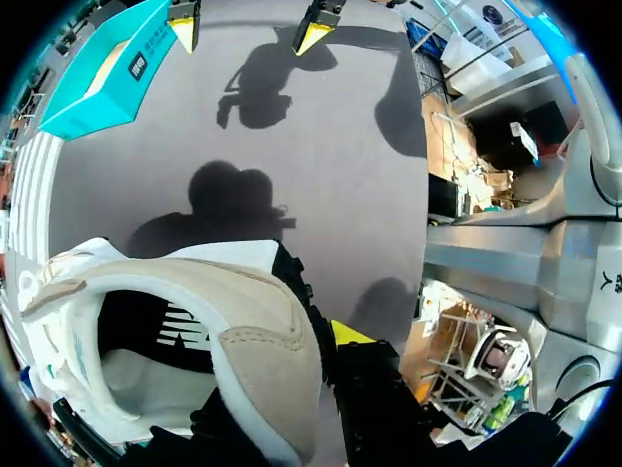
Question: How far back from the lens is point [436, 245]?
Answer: 687 mm

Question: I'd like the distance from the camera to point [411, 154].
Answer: 395 mm

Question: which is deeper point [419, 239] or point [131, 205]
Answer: point [419, 239]

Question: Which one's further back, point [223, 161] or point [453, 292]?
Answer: point [453, 292]

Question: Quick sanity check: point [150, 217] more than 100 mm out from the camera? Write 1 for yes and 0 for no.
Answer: 1

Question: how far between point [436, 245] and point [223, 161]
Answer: 732 mm

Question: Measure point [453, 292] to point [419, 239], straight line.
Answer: 469 mm

